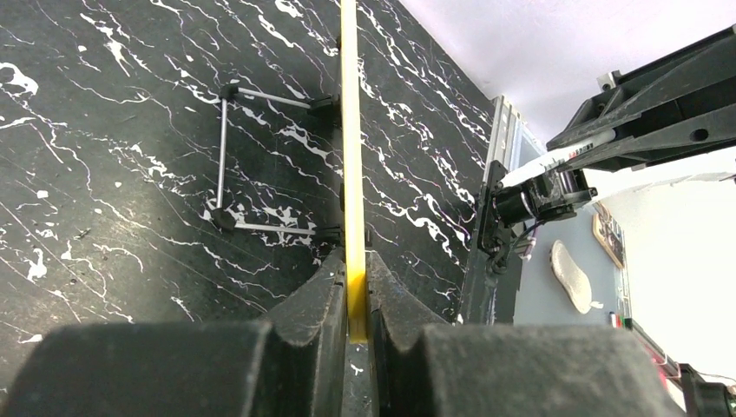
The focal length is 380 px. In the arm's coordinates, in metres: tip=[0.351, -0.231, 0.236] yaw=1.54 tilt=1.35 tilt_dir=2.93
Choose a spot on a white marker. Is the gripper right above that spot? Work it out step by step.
White marker: pixel (561, 155)
Where the gripper would land: (193, 317)
Offset right in the picture ≈ 0.142 m
Offset up in the picture ≈ 0.086 m
Picture right, in the arm's axes = (cos(yaw), sin(yaw)) = (cos(1.54), sin(1.54)) = (0.031, 1.000)
Picture up, in the arm's axes = (-sin(yaw), cos(yaw)) = (-1.000, 0.031)
Move = offset right · picture right + offset up · picture up = 0.142 · (0.031, 1.000) + 0.086 · (-1.000, 0.031) = (-0.082, 0.145) m
Target = tip + move = (0.351, -0.231) + (-0.082, 0.145) = (0.269, -0.086) m
Distance to move = √((-0.082)² + 0.145²) = 0.167 m
Lined up (within 0.02 m)? 0.167 ≥ 0.02, so no
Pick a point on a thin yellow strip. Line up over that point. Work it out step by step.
Thin yellow strip: pixel (348, 19)
Where the gripper would land: (193, 317)
Offset right in the picture ≈ -0.018 m (as if seen from straight overhead; perspective puts the point's pixel right of the landing spot)
Offset up in the picture ≈ 0.102 m
Picture right, in the arm's axes = (cos(yaw), sin(yaw)) = (cos(1.54), sin(1.54)) = (0.031, 1.000)
Picture up, in the arm's axes = (-sin(yaw), cos(yaw)) = (-1.000, 0.031)
Move = offset right · picture right + offset up · picture up = -0.018 · (0.031, 1.000) + 0.102 · (-1.000, 0.031) = (-0.103, -0.015) m
Target = tip + move = (0.351, -0.231) + (-0.103, -0.015) = (0.248, -0.246) m
Distance to move = √((-0.103)² + (-0.015)²) = 0.104 m
Lined up before the move (within 0.02 m)? 0.104 ≥ 0.02, so no
